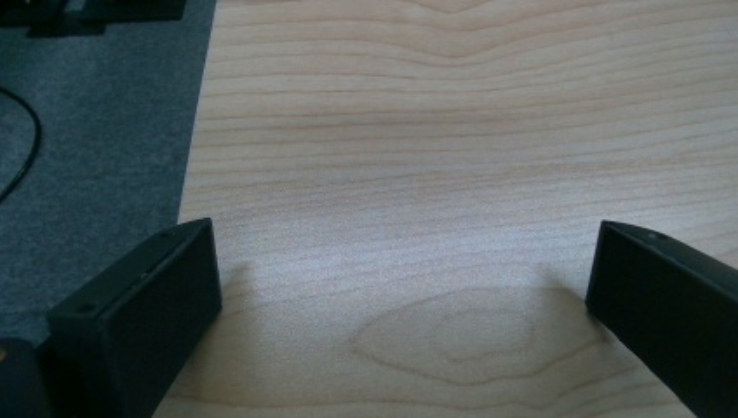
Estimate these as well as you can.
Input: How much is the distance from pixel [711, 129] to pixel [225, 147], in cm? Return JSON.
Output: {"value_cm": 15.7}
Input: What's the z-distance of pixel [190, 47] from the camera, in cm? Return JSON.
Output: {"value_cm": 106.8}
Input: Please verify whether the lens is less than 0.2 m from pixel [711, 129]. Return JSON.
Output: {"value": true}
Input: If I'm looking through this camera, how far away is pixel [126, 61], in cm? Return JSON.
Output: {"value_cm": 104.7}
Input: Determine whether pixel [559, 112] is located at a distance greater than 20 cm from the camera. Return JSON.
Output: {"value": false}
